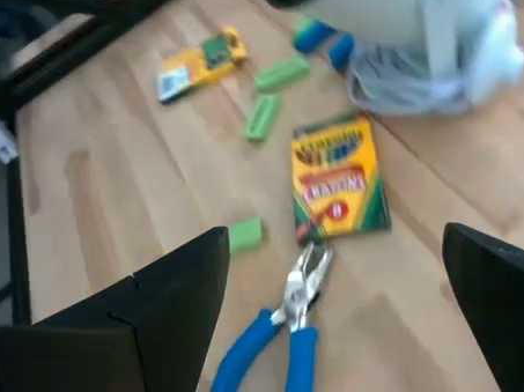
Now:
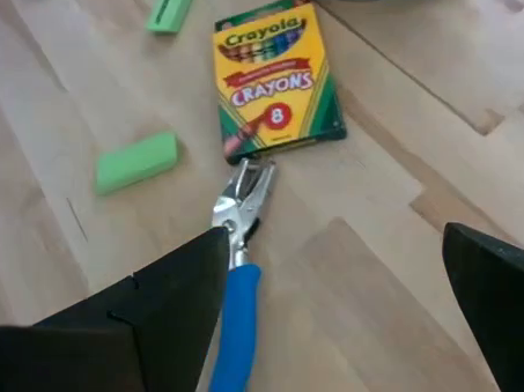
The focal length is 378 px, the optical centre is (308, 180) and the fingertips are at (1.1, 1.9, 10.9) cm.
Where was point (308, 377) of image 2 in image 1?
out of view
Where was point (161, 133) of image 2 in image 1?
[251, 219]
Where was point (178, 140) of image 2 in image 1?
[263, 225]
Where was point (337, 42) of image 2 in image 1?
[386, 152]
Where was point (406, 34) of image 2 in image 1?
[443, 145]
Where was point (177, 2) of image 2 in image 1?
[266, 115]
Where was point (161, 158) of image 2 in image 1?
[250, 239]
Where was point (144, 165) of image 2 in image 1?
[237, 244]
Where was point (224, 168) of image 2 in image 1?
[296, 249]
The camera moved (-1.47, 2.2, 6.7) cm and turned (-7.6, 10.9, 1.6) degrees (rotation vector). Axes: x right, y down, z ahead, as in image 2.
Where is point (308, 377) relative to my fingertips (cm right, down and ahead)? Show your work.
Same point in image 1: out of view, so can't triangulate
Depth ≈ 17.2 cm
Right of the camera = (x - centre x) × depth / focal length = (308 - 308) × 17.2 / 378 = 0.0 cm
Down from the camera = (y - centre y) × depth / focal length = (377 - 180) × 17.2 / 378 = 9.0 cm
Offset = (right, down, depth) - fingertips = (0.0, 9.0, 17.2) - (1.1, 1.9, 10.9) = (-1.1, 7.1, 6.3) cm
Between the fingers? no
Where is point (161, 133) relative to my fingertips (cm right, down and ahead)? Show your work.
Same point in image 1: (251, 219)
Lens distortion: small
Without the rotation = (251, 219) rotated by (7.6, -10.9, -1.6) degrees = (175, 172)
Disparity in y = 172 - 133 = 39 px
Pixels from centre = 172 - 180 = -8 px
Depth = (focal length × move down - pixels from centre × move ahead) / disparity = (378 × 2.2 - (-8) × 6.7) / 39 = (831.6 - (-53.6)) / 39 = 885.2 / 39 = 22.7 cm
Right of the camera = (x - centre x) × depth / focal length = (161 - 308) × 22.7 / 378 = -8.8 cm
Down from the camera = (y - centre y) × depth / focal length = (133 - 180) × 22.7 / 378 = -2.8 cm
Offset = (right, down, depth) - fingertips = (-8.8, -2.8, 22.7) - (1.1, 1.9, 10.9) = (-9.9, -4.7, 11.8) cm
Between the fingers? no
